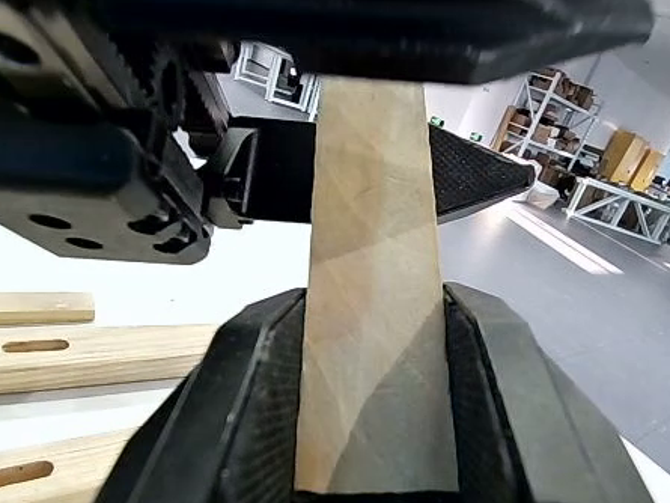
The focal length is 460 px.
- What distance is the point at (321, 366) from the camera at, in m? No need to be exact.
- 0.09 m
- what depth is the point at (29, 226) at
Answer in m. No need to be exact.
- 0.09 m
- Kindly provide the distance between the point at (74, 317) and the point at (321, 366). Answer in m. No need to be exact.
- 0.29 m
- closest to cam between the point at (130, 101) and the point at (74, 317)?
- the point at (130, 101)
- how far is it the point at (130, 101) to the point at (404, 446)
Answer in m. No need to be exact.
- 0.08 m
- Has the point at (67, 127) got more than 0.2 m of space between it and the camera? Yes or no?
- no
